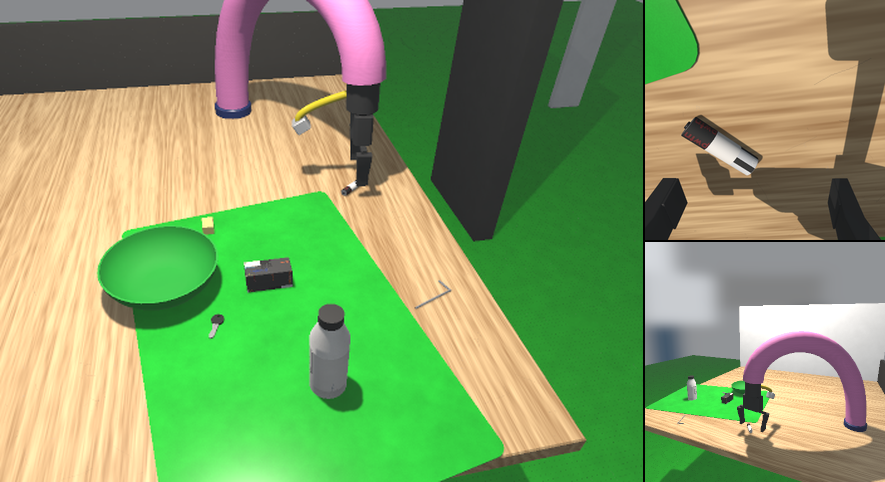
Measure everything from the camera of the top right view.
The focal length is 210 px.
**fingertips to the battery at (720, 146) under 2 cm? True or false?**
False.

